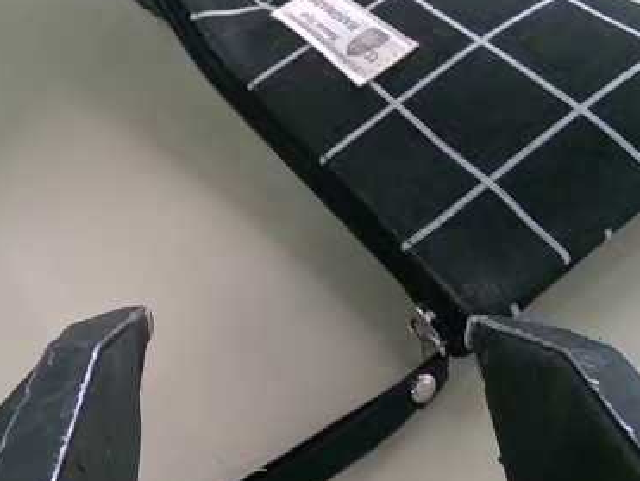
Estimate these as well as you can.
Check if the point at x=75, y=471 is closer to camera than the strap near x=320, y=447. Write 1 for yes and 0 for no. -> 1
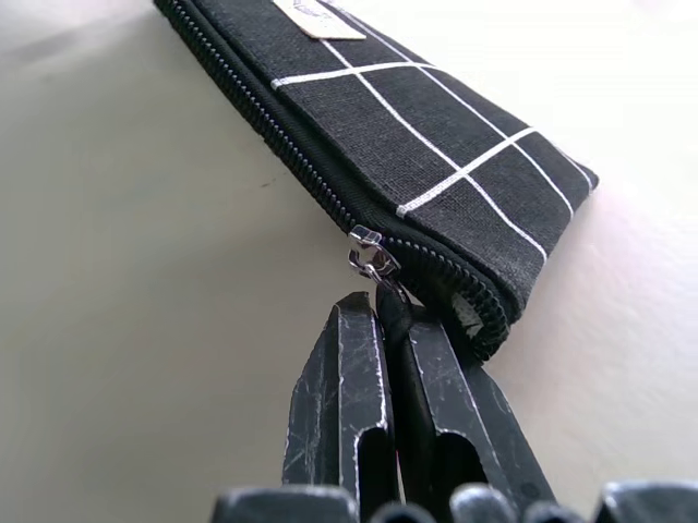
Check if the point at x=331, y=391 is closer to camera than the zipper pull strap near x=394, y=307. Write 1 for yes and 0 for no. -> 1
